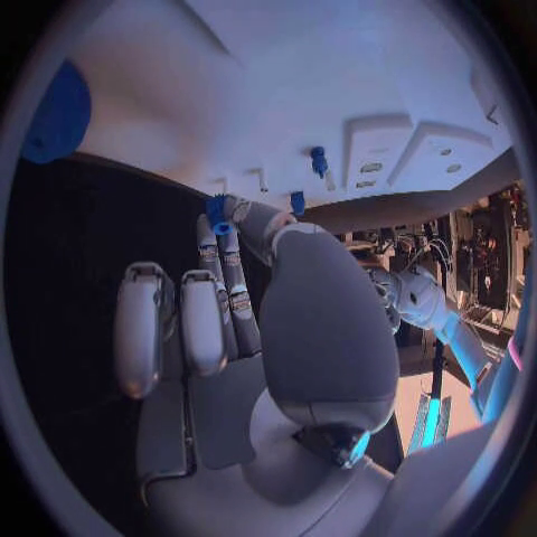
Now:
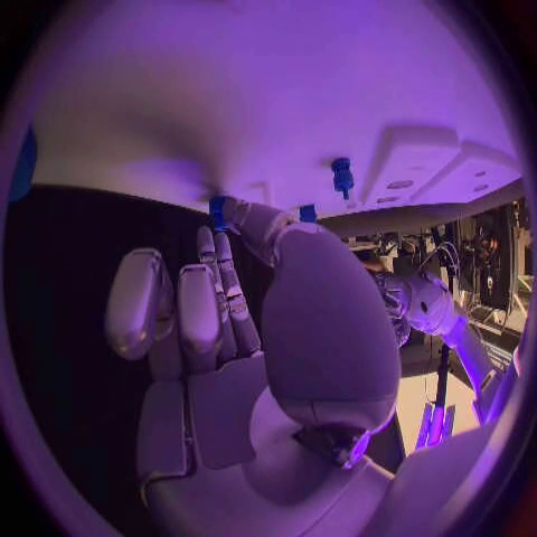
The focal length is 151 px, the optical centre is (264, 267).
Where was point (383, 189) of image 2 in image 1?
[357, 173]
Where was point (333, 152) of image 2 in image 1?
[310, 141]
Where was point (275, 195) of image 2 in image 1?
[267, 181]
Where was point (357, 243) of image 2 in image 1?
[354, 241]
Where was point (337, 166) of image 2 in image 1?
[314, 153]
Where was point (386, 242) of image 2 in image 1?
[382, 241]
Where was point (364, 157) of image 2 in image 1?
[335, 144]
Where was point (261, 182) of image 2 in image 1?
[255, 169]
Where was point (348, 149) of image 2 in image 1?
[321, 137]
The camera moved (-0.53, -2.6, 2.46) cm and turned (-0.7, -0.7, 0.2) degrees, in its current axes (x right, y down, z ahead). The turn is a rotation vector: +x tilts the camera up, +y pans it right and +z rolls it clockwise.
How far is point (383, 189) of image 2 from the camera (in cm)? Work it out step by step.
In image 1: (357, 173)
Lens distortion: too large to triangulate
Depth by eye ≈ 10.3 cm
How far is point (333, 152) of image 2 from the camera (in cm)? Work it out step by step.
In image 1: (310, 141)
Lens distortion: too large to triangulate
Depth by eye ≈ 7.6 cm
